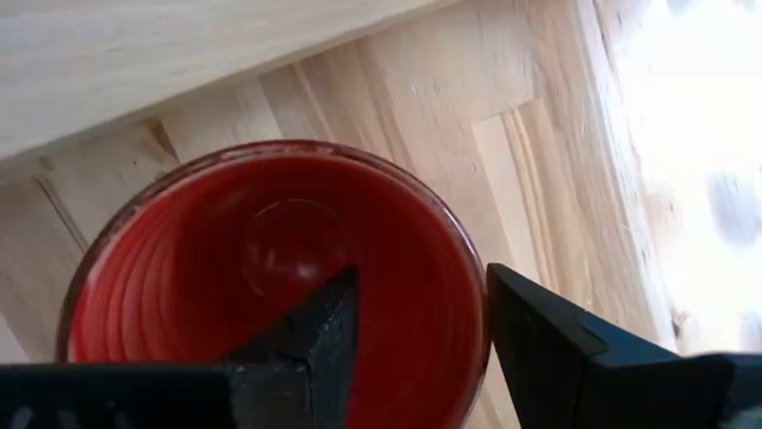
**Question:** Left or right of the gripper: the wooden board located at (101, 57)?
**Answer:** Left.

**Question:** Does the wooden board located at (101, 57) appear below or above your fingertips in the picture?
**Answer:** Above.

